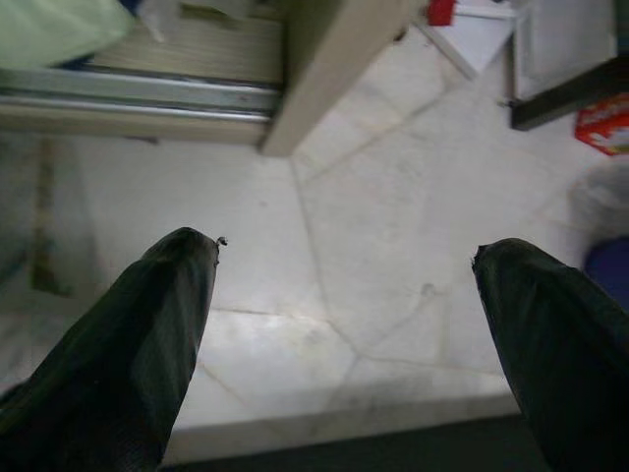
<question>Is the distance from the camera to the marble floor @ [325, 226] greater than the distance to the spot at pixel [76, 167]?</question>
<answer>yes</answer>
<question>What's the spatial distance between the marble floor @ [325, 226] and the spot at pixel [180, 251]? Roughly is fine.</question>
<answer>~57 cm</answer>
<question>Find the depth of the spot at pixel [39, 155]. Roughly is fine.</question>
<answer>~54 cm</answer>
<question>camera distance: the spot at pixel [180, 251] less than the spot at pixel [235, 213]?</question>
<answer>yes</answer>
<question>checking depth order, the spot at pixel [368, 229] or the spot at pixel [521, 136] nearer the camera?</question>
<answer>the spot at pixel [368, 229]</answer>
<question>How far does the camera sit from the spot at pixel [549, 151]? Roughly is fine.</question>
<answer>~79 cm</answer>
